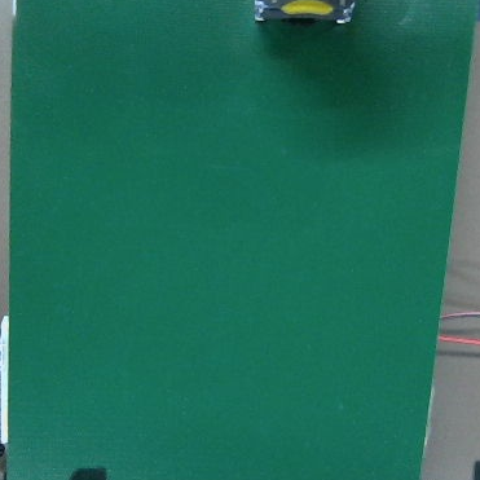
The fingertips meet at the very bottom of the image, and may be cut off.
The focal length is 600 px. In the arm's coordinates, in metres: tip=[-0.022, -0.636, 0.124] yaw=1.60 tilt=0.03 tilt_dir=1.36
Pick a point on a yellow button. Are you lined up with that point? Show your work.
Yellow button: pixel (307, 5)
Going straight down, the gripper lands at: (271, 404)
Offset right in the image ≈ 0.010 m
Offset up in the image ≈ 0.129 m
Image right, in the arm's axes = (cos(yaw), sin(yaw)) = (cos(1.60), sin(1.60)) = (-0.029, 1.000)
Image up, in the arm's axes = (-sin(yaw), cos(yaw)) = (-1.000, -0.029)
Move = offset right · image right + offset up · image up = 0.010 · (-0.029, 1.000) + 0.129 · (-1.000, -0.029) = (-0.129, 0.006) m
Goal = tip + move = (-0.022, -0.636) + (-0.129, 0.006) = (-0.151, -0.630) m
Length of the move = √((-0.129)² + 0.006²) = 0.129 m
Lined up (within 0.02 m)? 0.129 ≥ 0.02, so no
